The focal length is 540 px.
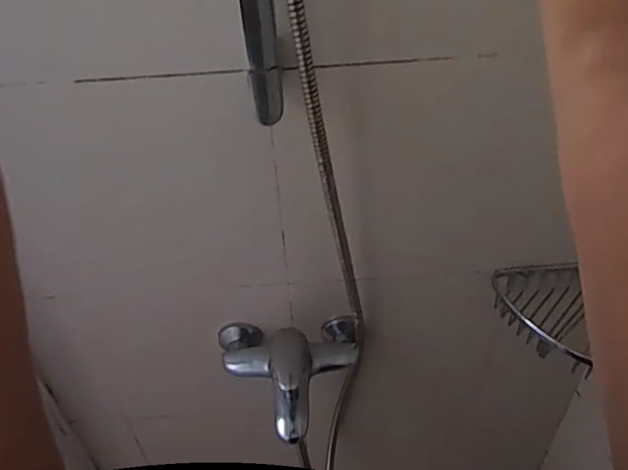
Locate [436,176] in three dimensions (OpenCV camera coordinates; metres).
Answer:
(0.160, -0.077, 0.703)

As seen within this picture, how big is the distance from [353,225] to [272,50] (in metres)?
0.242

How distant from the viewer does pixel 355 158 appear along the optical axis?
1.951ft

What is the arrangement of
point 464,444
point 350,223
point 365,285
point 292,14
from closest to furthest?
point 292,14, point 350,223, point 365,285, point 464,444

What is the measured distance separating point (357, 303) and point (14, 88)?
45.0cm

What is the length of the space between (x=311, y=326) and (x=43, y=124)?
43.1cm

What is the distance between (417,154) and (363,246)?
13.4 centimetres

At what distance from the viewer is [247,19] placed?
454mm

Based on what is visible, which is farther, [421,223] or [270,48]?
[421,223]

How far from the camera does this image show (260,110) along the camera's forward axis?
513 mm

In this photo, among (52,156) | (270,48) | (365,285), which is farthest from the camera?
(365,285)

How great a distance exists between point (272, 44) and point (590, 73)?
13.31 inches

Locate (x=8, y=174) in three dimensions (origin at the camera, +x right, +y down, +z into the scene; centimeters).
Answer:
(-30.0, -6.0, 52.8)

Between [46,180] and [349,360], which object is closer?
[46,180]

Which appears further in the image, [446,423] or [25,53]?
[446,423]

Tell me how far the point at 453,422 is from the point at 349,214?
21.65 inches

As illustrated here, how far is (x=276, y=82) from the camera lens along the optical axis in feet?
1.652

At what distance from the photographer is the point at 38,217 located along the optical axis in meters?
0.560

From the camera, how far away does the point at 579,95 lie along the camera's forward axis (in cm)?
19.4

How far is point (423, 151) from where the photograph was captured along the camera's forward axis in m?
0.677

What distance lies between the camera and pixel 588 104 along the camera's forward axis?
0.191 metres

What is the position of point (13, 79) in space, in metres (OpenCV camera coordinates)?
(-0.277, -0.143, 0.495)

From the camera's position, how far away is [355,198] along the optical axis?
624 millimetres
